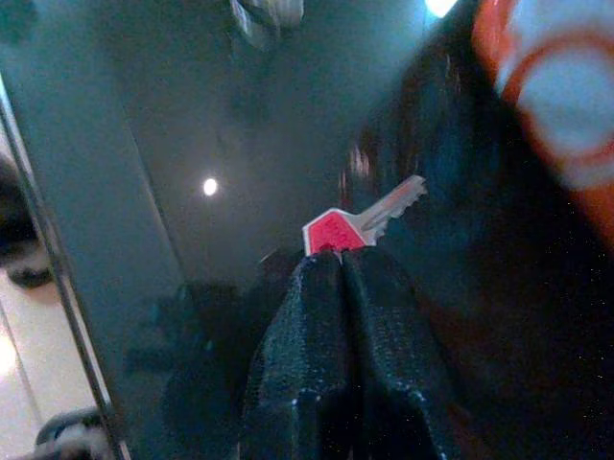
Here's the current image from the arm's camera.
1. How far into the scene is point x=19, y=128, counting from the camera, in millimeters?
Roughly 154 mm
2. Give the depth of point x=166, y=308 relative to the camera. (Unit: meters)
Roughly 0.149 m
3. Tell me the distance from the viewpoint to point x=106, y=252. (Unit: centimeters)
Roughly 15.0 cm
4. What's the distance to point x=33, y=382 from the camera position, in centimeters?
Roughly 71.0 cm
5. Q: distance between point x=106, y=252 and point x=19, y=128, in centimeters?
Roughly 6.2 cm
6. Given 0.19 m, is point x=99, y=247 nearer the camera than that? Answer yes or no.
Yes
